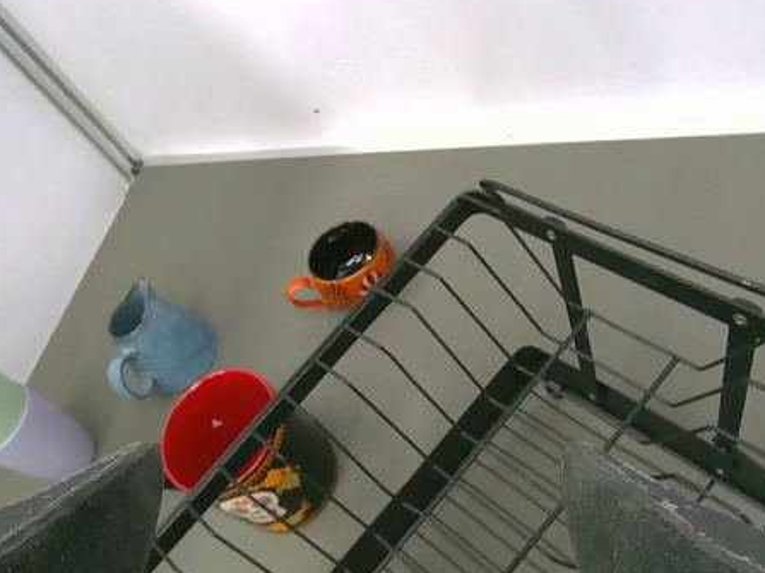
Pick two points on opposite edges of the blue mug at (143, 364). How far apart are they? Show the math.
Actual span: about 10.7 cm
Endpoints: (123, 396), (182, 308)
Span in the image = sqrt((182 - 123)^2 + (396 - 308)^2) = 106 px
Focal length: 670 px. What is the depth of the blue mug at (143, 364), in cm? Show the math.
Depth = focal length * actual span / span in the image = 670 * 10.7 / 106 = 67.6 cm
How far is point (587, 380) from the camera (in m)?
0.47
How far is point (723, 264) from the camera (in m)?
0.54
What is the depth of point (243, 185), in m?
0.83
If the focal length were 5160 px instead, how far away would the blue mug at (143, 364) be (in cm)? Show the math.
Depth = focal length * actual span / span in the image = 5160 * 10.7 / 106 = 520.9 cm
